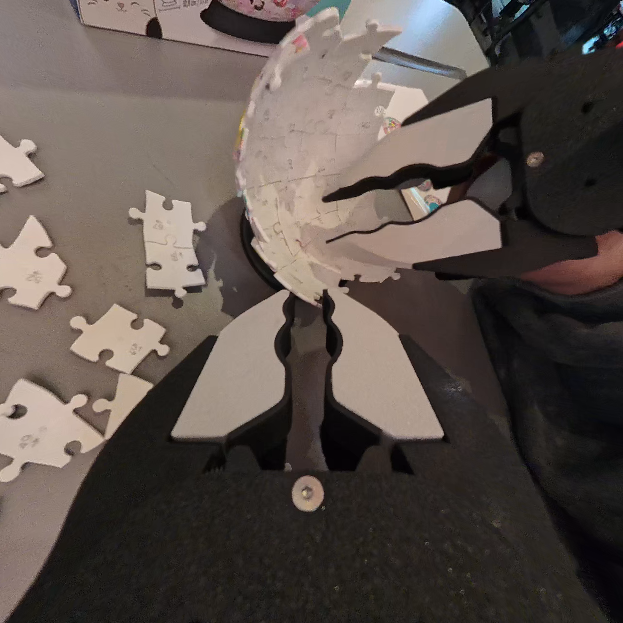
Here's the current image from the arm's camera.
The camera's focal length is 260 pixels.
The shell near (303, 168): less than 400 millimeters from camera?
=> Yes
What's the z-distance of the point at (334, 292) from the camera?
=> 120 millimeters
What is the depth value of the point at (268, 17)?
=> 199 millimeters
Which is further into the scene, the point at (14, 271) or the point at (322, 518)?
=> The point at (14, 271)
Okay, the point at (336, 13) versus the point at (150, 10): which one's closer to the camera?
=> The point at (336, 13)
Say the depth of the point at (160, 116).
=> 168 millimeters
